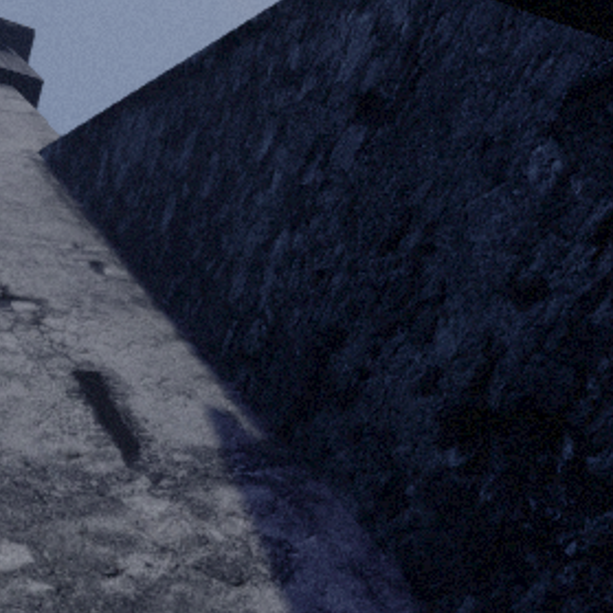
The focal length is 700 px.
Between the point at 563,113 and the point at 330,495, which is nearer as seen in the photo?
the point at 563,113

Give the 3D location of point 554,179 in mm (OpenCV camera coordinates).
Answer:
(975, -497, 3182)

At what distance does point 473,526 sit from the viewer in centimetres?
329

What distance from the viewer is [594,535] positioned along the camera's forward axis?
2.93 m

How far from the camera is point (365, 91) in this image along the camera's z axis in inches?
155

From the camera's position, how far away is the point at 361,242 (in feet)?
12.7

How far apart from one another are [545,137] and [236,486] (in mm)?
2108

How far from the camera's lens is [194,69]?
5072mm

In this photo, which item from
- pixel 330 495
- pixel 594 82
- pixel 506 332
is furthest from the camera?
pixel 330 495

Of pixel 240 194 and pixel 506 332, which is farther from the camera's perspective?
pixel 240 194

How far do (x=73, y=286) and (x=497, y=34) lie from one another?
9.65 feet

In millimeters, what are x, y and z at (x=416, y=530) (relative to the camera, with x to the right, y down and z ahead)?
(517, 1112, 3495)

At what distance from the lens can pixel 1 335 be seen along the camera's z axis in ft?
12.5

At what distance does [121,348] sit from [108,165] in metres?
2.25

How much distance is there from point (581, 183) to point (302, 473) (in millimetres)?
1972

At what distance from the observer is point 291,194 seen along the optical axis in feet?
14.1

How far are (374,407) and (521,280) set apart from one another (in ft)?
3.20

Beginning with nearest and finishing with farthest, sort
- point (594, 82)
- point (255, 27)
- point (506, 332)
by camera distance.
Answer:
point (594, 82), point (506, 332), point (255, 27)

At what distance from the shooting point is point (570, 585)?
297 centimetres

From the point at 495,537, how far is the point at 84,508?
71.8 inches

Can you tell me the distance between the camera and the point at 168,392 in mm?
4064

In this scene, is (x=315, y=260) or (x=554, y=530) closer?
(x=554, y=530)

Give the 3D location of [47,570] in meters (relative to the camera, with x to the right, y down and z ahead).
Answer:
(-1.00, 1.02, 2.50)
